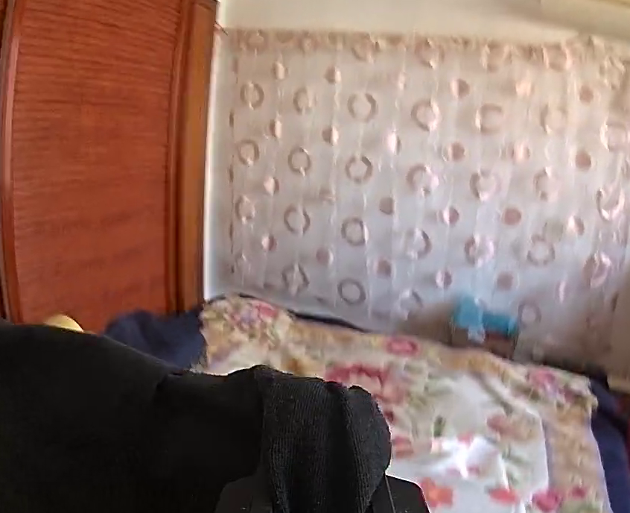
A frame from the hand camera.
> Which is the closer of the two, the point at <622, 272> or the point at <449, 465>?
The point at <449, 465> is nearer the lens.
> how far away is the point at <8, 0> from the point at <344, 128>
Around 1.64m.
> How much extra distance from the camera does the point at <158, 284> have compared with the point at <523, 414>?
Roughly 0.38m farther from the camera.
> between the point at <8, 0> and the point at <344, 128> which is further from camera
The point at <344, 128> is more distant.
> What's the range from the camera to the point at <563, 268>?
The point at <563, 268> sits about 1.91m away.
